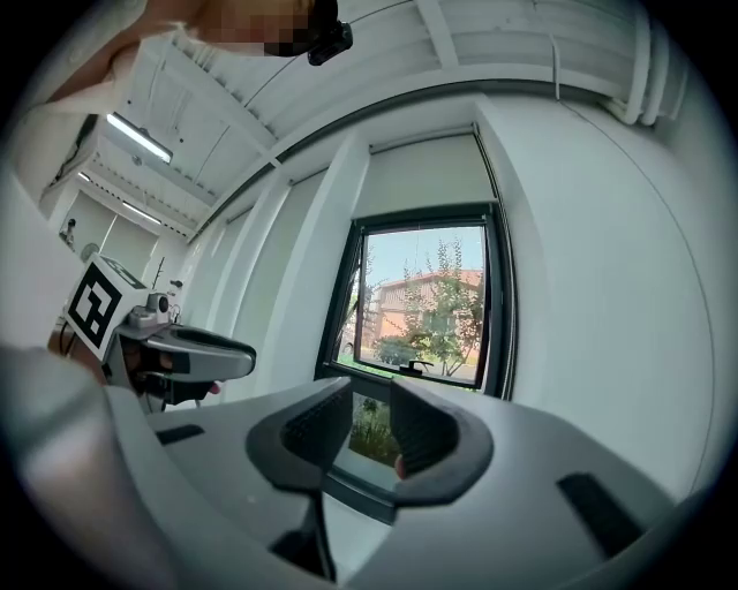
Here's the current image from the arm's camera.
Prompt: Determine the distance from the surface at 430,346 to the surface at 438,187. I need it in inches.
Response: 31 inches

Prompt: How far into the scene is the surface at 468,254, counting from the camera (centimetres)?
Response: 78 centimetres

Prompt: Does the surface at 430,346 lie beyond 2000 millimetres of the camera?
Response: no

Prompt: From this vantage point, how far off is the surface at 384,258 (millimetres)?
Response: 988 millimetres

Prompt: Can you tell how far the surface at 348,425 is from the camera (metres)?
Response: 0.10 metres

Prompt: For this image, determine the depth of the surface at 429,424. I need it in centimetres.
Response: 6 centimetres

